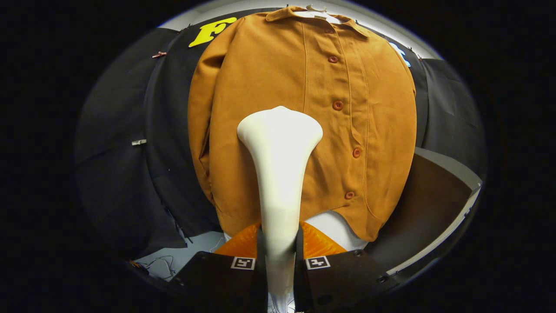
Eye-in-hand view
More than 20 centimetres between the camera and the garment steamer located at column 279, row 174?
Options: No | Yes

No

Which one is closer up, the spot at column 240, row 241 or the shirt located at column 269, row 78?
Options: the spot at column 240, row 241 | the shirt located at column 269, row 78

the spot at column 240, row 241

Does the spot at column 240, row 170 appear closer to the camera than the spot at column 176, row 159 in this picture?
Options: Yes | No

Yes

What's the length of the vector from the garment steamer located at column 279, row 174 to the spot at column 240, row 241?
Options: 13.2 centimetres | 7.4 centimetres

7.4 centimetres

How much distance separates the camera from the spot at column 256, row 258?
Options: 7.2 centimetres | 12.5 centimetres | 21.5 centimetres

7.2 centimetres

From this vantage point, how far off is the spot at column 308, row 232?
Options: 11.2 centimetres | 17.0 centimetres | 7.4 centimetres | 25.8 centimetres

11.2 centimetres

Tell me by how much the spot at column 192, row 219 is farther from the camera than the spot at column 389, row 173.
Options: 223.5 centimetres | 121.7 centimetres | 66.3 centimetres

66.3 centimetres

